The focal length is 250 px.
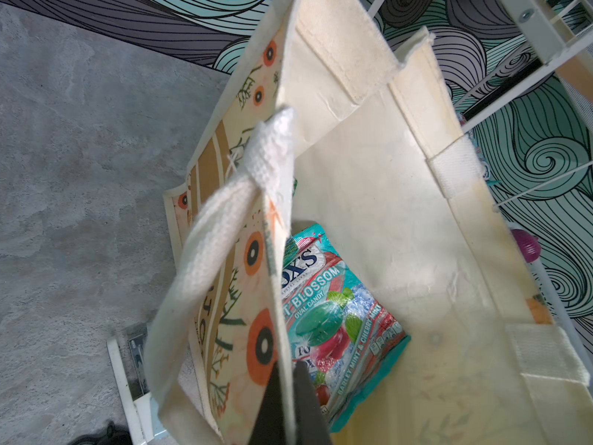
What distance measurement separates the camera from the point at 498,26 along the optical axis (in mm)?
573

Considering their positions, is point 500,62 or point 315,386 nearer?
point 315,386

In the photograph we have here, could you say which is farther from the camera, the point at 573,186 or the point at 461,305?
the point at 573,186

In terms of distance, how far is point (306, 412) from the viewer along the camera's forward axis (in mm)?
66

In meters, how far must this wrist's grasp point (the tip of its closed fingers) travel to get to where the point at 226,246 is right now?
0.050

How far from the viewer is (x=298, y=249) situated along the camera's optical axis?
284 millimetres

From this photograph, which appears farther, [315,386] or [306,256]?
[306,256]

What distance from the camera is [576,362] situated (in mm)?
183

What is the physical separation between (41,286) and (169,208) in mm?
150

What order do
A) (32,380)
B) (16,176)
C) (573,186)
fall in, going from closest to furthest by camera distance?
(32,380)
(16,176)
(573,186)

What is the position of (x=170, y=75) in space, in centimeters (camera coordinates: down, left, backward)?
(-23.9, 22.0, -43.0)

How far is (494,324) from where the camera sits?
0.721ft

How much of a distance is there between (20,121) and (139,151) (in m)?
0.128

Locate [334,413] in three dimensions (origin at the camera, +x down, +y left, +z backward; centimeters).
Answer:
(17.2, -3.6, -23.8)

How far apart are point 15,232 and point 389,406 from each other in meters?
0.428

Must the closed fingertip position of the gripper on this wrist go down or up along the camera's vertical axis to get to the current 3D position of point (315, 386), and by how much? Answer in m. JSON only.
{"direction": "down", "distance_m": 0.094}

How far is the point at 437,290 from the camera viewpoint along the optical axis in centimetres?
24.9

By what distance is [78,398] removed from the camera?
0.751 ft

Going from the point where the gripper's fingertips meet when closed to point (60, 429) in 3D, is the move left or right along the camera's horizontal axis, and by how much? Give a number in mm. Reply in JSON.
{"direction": "left", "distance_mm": 213}

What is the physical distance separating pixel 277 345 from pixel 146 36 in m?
0.548

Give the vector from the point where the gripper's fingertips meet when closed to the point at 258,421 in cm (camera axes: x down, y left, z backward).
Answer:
(-0.4, 0.5, 2.9)

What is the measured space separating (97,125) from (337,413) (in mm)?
446

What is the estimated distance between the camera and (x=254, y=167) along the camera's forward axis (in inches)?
3.17

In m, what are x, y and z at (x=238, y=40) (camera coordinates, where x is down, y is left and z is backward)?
(-0.327, 0.113, -0.483)

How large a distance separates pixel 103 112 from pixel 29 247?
19.6cm

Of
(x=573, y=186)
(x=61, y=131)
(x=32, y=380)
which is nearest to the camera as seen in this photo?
(x=32, y=380)

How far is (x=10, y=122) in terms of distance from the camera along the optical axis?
0.948 ft
